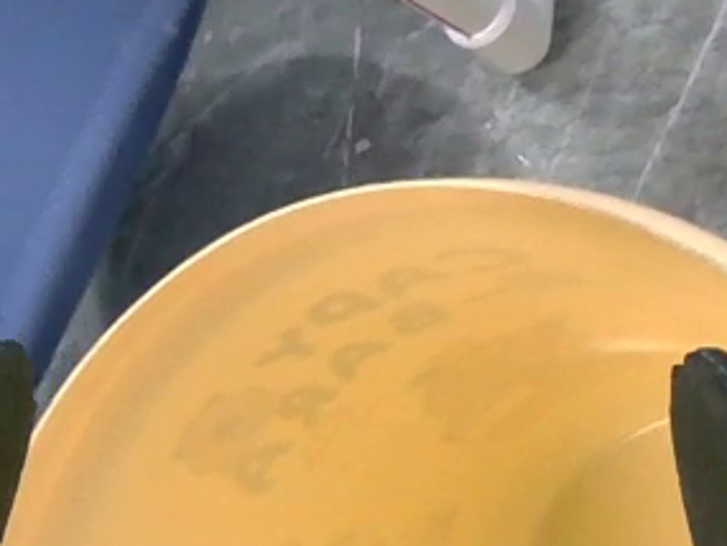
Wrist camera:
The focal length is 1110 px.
From this vantage point, how far off is the spot at (376, 417)?
Answer: Approximately 32.1 centimetres
which is nearer, the spot at (723, 429) or the spot at (350, 531)
Answer: The spot at (723, 429)
I need the actual distance from the spot at (312, 396) to the spot at (14, 274), not the on-screen one.
Answer: Approximately 14.4 centimetres
Which is at less depth: the spot at (14, 274) or the spot at (312, 396)?
Answer: The spot at (312, 396)
What's the depth of the spot at (427, 516) in this frame?
Answer: Approximately 35.5 centimetres
How far off is the spot at (131, 225) from whoever took this picture?
Answer: Approximately 60.7 centimetres
Distance of the spot at (350, 531) relative to the spot at (131, 225)?
Answer: Approximately 31.5 centimetres
